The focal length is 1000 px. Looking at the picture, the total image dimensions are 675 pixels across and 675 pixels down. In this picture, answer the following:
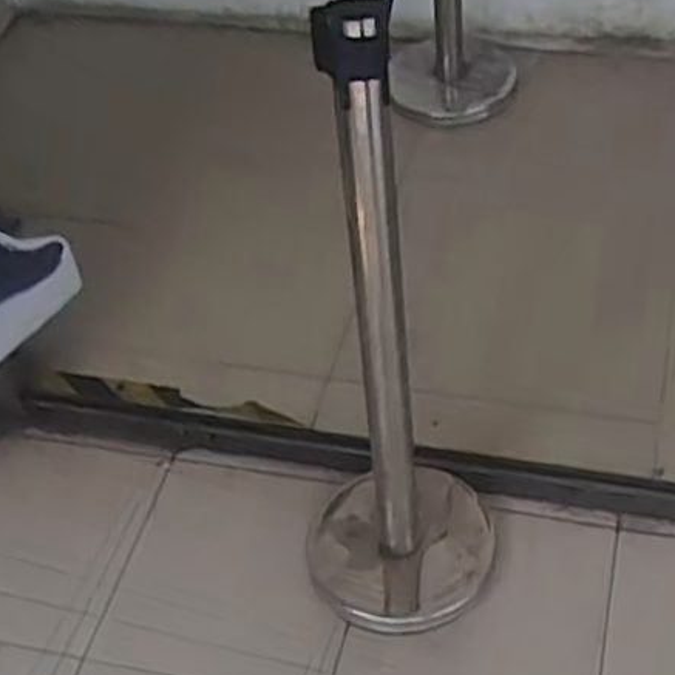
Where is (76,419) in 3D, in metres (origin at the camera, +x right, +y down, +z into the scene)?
(-0.474, 0.152, 1.862)

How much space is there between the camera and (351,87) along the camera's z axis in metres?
1.108

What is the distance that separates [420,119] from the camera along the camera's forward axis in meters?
2.456

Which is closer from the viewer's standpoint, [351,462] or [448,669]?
[448,669]

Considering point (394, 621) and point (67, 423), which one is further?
point (67, 423)

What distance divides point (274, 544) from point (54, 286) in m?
0.584

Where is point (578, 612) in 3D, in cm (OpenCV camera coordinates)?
(38.3, 43.7, 153.6)

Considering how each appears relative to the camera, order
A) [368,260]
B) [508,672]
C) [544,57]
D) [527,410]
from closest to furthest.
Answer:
[368,260] → [508,672] → [527,410] → [544,57]

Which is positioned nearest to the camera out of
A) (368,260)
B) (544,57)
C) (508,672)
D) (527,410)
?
(368,260)

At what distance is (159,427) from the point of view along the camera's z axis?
1865mm

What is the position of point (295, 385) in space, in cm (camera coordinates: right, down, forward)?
(-7.5, 8.9, 183.1)

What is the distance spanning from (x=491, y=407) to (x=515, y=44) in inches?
41.89

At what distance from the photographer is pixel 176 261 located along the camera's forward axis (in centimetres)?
179.3

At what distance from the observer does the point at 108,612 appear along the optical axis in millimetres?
1573

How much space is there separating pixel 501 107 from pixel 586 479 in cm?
110.2

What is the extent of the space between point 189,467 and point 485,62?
119.5cm

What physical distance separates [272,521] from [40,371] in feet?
1.801

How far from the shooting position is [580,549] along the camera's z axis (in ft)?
5.252

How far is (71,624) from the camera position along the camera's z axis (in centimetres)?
158.3

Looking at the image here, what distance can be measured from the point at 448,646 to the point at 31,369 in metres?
0.899

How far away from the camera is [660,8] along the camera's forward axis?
2337 millimetres

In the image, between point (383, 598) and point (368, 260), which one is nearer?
point (368, 260)

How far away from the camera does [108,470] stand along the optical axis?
72.89 inches
